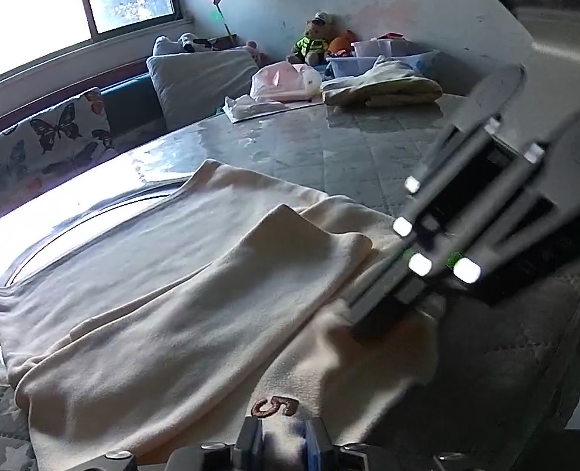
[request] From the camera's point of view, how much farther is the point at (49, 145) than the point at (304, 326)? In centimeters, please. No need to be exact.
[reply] 142 cm.
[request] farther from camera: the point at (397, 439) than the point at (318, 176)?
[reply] No.
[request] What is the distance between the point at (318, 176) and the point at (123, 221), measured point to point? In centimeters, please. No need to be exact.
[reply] 20 cm.
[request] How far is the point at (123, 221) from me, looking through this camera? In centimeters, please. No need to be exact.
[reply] 41 cm.
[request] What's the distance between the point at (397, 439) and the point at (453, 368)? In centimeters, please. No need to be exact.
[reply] 5 cm.
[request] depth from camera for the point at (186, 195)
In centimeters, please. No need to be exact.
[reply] 44 cm.
